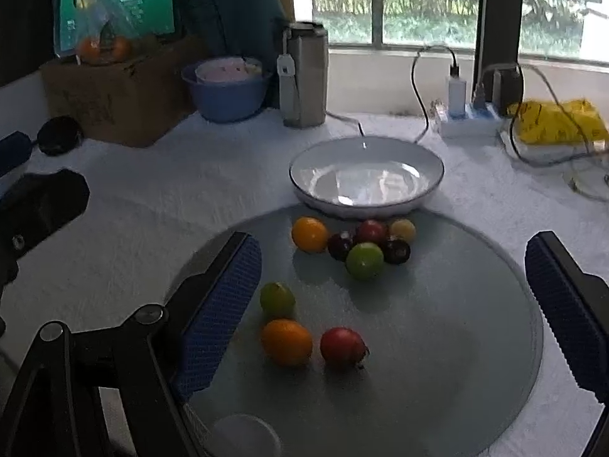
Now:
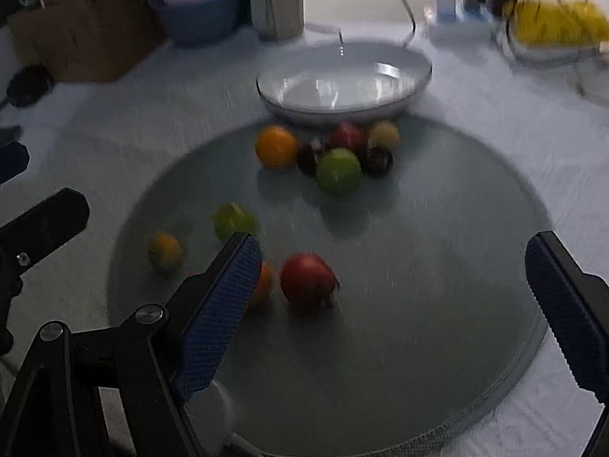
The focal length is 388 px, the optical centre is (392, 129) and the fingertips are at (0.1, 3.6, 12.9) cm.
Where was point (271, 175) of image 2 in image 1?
[305, 258]
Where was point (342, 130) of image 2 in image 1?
[368, 225]
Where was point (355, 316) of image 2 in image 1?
[380, 377]
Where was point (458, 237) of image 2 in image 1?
[463, 317]
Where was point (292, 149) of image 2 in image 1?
[323, 238]
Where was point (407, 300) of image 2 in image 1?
[421, 366]
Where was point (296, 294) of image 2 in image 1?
[333, 358]
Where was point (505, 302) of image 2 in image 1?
[501, 369]
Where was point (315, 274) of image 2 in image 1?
[349, 343]
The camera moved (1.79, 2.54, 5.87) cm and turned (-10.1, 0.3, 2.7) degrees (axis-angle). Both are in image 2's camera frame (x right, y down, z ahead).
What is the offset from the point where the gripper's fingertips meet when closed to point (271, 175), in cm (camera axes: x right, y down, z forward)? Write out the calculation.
Match in image 1: (305, 258)
Lens distortion: small
Without the rotation = (305, 258) rotated by (10.1, -0.3, -2.7) degrees = (311, 189)
Disparity in x = 311 − 271 = 40 px
Pixels from centre = 311 − 392 = -81 px
Depth = (focal length × move right − pixels from centre × move ahead) / disparity = (388 × 1.79 − (-81) × 5.87) / 40 = (694.52 − (-475.47)) / 40 = 1169.99 / 40 = 29.2 cm
Right of the camera ≈ -9.5 cm
Down from the camera ≈ 3.7 cm
From the fingertips = (right, down, depth) − fingertips = (-9.5, 3.7, 29.2) − (0.1, 3.6, 12.9) = (-9.6, 0.1, 16.3) cm
If I closed now, would that point be between the fingertips? no
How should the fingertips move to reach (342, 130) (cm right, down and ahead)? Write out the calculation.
Match in image 1: (368, 225)
Lens distortion: small
Without the rotation = (368, 225) rotated by (10.1, -0.3, -2.7) degrees = (369, 156)
Disparity in x = 369 − 342 = 27 px
Pixels from centre = 369 − 392 = -23 px
Depth = (focal length × move right − pixels from centre × move ahead) / disparity = (388 × 1.79 − (-23) × 5.87) / 27 = (694.52 − (-135.01)) / 27 = 829.53 / 27 = 30.7 cm
Right of the camera = (x − centre x) × depth / focal length = (342 − 392) × 30.7 / 388 = -4.0 cm
Down from the camera = (y − centre y) × depth / focal length = (130 − 129) × 30.7 / 388 = 0.1 cm
From the fingertips = (right, down, depth) − fingertips = (-4.0, 0.1, 30.7) − (0.1, 3.6, 12.9) = (-4.1, -3.5, 17.8) cm
If I closed now, would that point be between the fingertips? no
